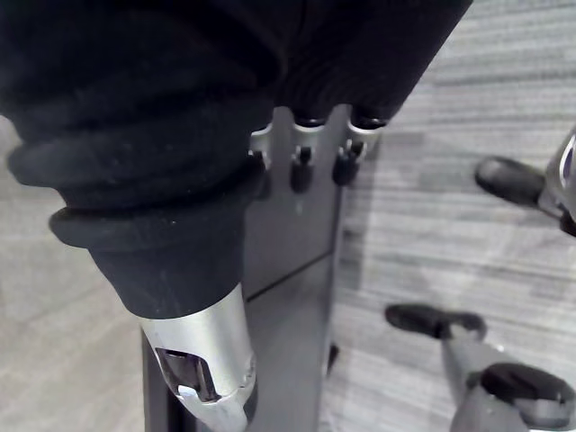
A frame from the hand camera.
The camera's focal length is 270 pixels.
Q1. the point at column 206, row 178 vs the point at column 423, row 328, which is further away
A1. point at column 423, row 328

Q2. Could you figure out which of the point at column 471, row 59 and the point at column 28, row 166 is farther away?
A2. point at column 471, row 59

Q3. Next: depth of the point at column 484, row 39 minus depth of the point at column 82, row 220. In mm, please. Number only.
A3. 432

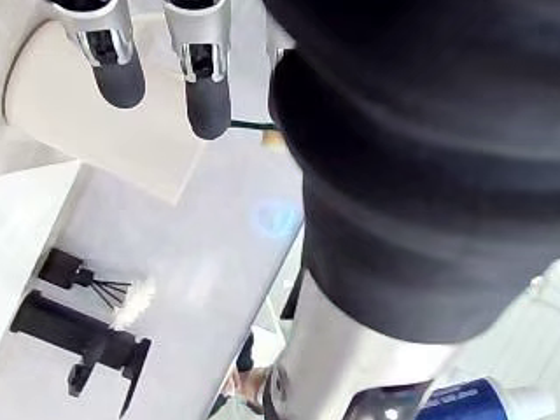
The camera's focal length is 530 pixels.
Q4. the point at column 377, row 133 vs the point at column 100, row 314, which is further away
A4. point at column 100, row 314

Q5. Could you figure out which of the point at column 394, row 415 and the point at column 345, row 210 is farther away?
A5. point at column 394, row 415

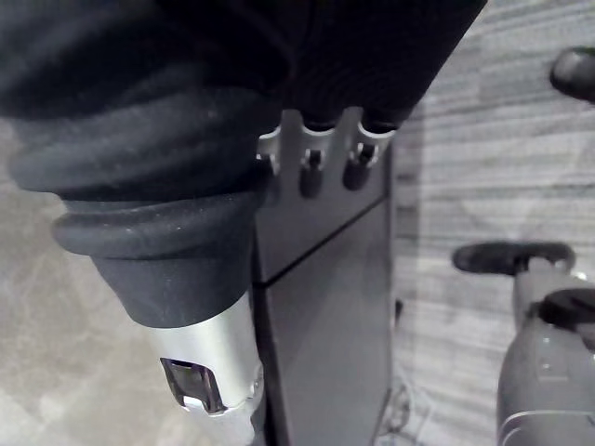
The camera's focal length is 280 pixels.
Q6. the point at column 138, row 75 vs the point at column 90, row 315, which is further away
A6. point at column 90, row 315

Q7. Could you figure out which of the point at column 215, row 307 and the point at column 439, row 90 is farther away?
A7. point at column 439, row 90

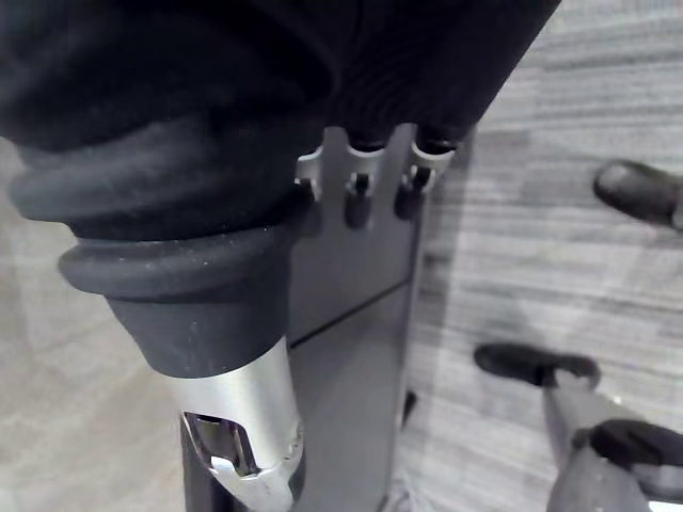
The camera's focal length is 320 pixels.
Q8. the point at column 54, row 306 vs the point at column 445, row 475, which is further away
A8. point at column 445, row 475

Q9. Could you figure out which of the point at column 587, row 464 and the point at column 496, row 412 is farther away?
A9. point at column 496, row 412

